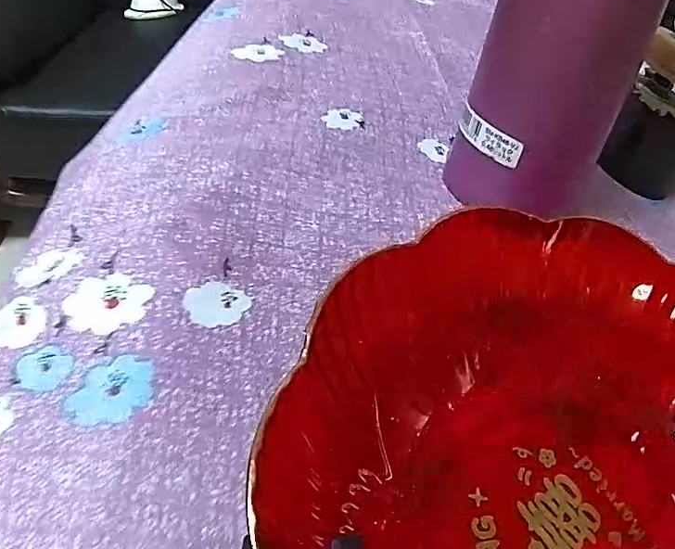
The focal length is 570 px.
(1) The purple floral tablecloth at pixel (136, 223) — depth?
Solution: 196 millimetres
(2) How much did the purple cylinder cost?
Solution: The photo doesn't show what it cost, so I can't tell.
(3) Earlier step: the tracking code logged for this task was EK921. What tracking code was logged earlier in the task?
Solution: The tracking code logged earlier was EK921.
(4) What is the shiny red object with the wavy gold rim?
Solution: A scalloped plate or shallow dish
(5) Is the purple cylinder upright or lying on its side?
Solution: Upright
